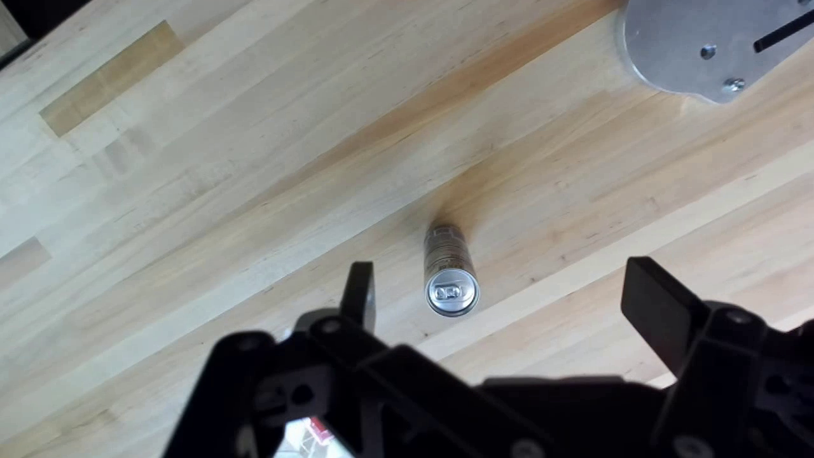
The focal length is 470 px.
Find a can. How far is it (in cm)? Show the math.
Location: (450, 282)
Endpoints: (425, 277), (472, 263)
Span in pixels = √((472 − 425)² + (277 − 263)²) = 49 px
Actual span ≈ 4.7 cm
Distance = focal length × actual span ÷ span in pixels = 470 × 4.7 ÷ 49 = 45.1 cm
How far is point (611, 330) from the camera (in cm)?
57.3
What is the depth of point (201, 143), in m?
0.52
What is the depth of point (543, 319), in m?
0.57
